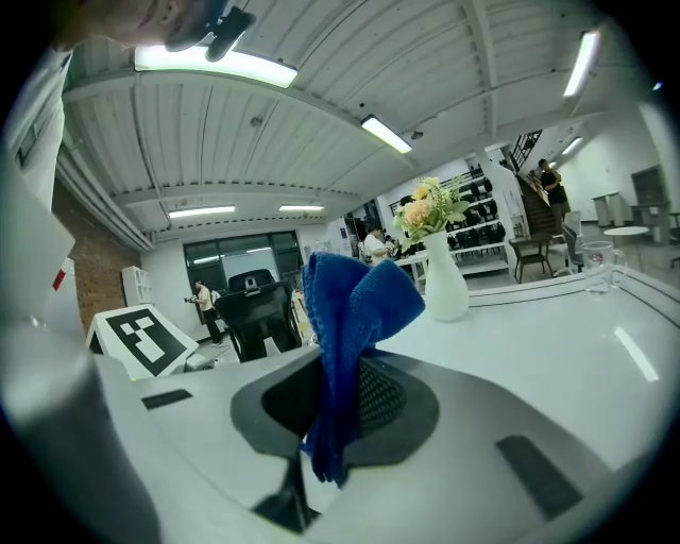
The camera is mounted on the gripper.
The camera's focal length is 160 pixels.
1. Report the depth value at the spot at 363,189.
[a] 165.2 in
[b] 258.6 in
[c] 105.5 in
a
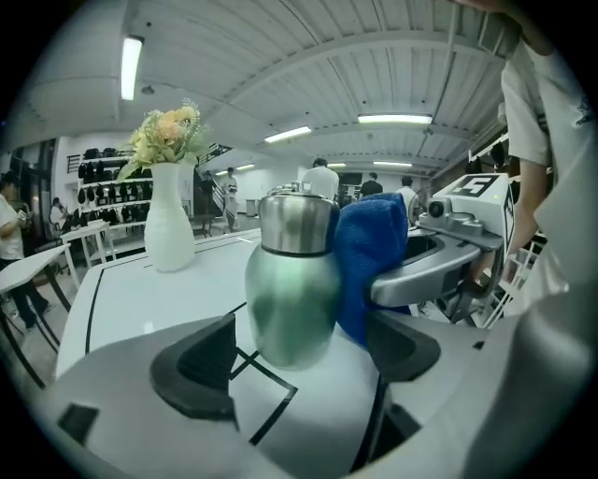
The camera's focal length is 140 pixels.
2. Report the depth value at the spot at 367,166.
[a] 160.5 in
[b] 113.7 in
a
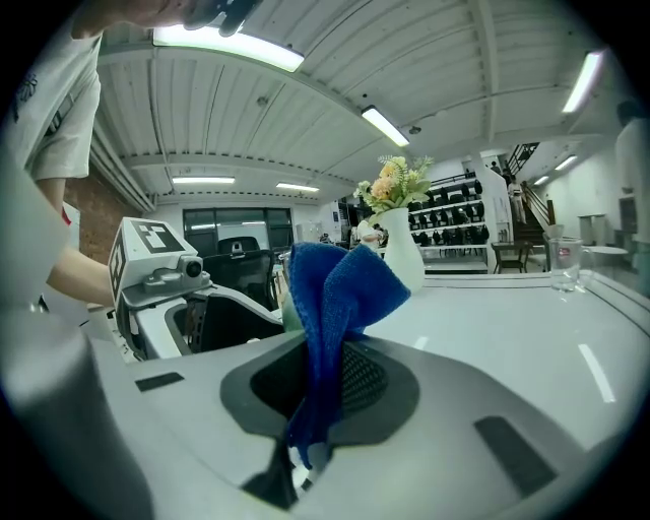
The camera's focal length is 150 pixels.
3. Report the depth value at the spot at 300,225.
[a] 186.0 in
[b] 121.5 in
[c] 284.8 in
a
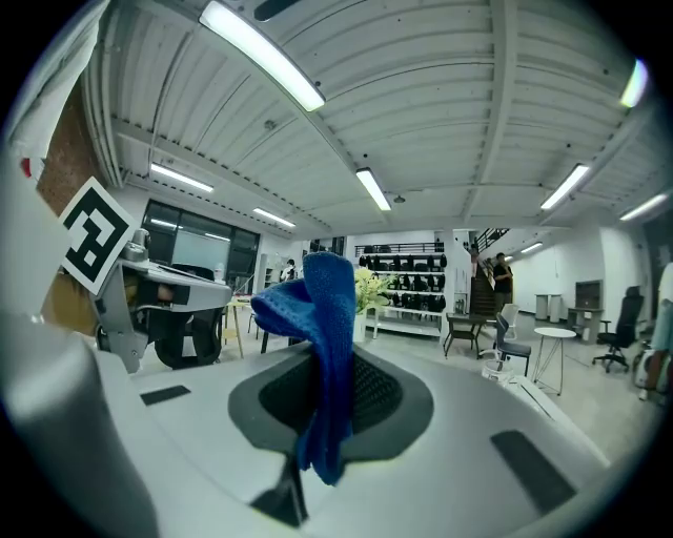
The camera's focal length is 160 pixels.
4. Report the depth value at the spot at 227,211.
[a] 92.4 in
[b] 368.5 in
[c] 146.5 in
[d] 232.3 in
c
